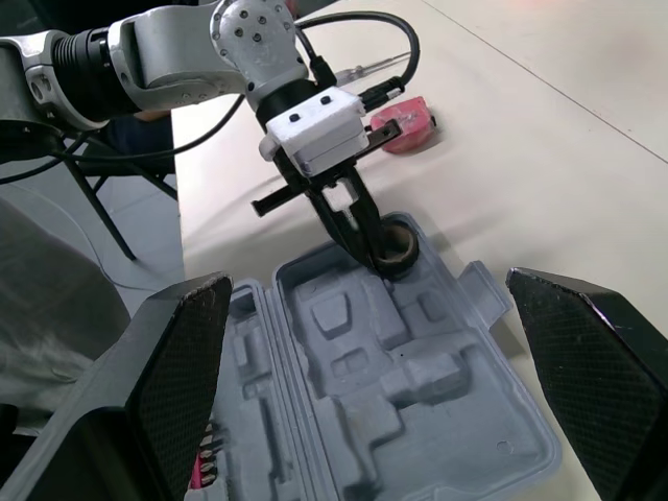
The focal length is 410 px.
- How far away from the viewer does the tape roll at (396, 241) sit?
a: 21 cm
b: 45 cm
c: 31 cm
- c
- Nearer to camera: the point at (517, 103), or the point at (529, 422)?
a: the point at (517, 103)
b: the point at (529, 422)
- b
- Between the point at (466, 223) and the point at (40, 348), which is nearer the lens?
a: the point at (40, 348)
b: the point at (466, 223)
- b
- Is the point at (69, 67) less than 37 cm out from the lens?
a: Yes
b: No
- a
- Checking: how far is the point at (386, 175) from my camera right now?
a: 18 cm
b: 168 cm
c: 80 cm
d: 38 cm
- d
